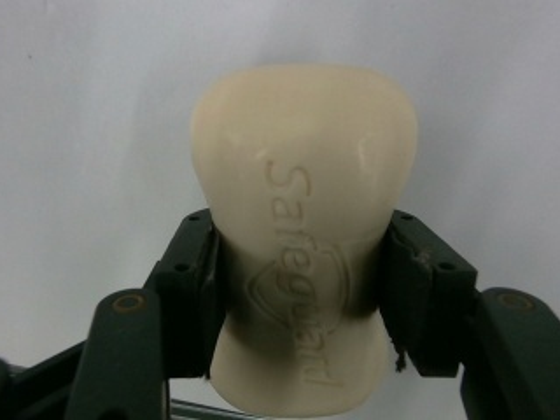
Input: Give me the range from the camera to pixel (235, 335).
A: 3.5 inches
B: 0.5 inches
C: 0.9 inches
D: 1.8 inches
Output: A
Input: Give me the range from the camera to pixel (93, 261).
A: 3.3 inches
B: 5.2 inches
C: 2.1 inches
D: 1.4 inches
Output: B
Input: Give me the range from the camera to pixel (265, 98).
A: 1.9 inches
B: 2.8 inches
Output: B
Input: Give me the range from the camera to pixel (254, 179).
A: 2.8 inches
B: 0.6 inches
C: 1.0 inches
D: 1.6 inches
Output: A
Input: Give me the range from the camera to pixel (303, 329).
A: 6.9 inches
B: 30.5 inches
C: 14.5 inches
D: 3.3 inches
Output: D
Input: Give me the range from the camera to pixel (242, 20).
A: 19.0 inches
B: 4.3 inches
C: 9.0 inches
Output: B
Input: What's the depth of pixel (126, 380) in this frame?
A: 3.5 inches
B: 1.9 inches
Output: B
